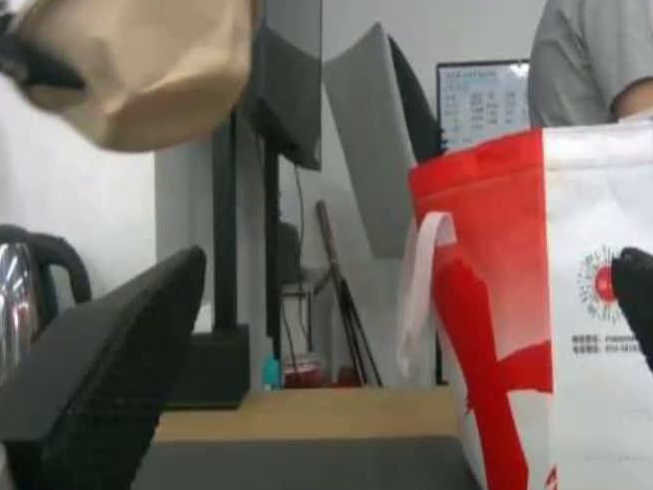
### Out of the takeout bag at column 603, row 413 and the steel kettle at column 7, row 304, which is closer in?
the takeout bag

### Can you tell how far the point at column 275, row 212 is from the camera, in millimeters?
1561mm

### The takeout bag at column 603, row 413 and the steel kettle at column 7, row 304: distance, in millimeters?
873mm

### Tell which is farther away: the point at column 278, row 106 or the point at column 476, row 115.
the point at column 476, row 115

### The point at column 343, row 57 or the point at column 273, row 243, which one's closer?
the point at column 273, row 243

